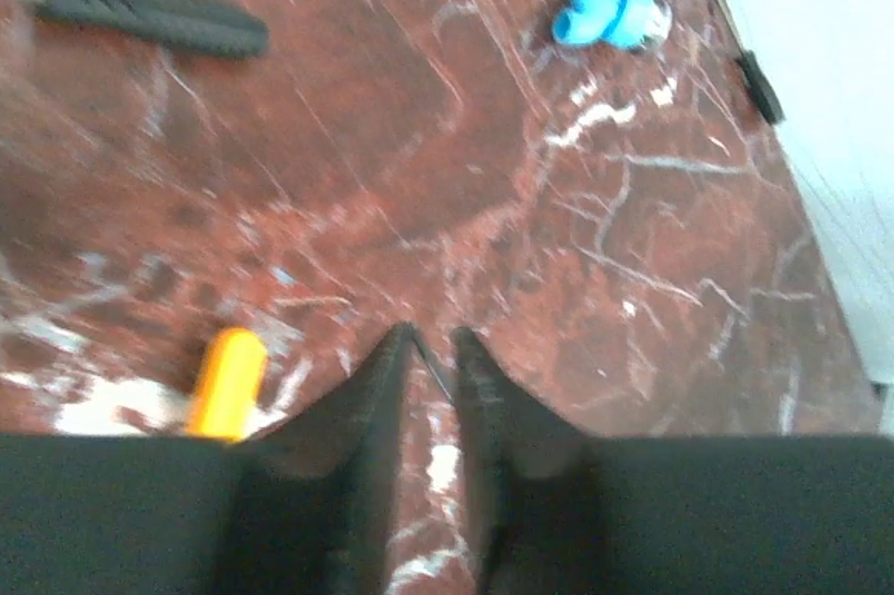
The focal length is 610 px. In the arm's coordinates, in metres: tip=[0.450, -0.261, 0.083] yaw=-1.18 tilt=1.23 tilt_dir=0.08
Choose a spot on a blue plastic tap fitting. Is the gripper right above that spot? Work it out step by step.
Blue plastic tap fitting: pixel (620, 13)
Where the gripper would land: (260, 355)
Offset right in the picture ≈ 0.213 m
Offset up in the picture ≈ 0.222 m
Picture right, in the arm's axes = (cos(yaw), sin(yaw)) = (cos(-1.18), sin(-1.18)) = (0.381, -0.925)
Picture up, in the arm's axes = (-sin(yaw), cos(yaw)) = (0.925, 0.381)
Move = offset right × picture right + offset up × picture up = 0.213 × (0.381, -0.925) + 0.222 × (0.925, 0.381) = (0.287, -0.112) m
Goal = tip + move = (0.450, -0.261) + (0.287, -0.112) = (0.737, -0.373) m
Distance to move = √(0.287² + (-0.112)²) = 0.308 m
Lined up (within 0.02 m)? 0.308 ≥ 0.02, so no
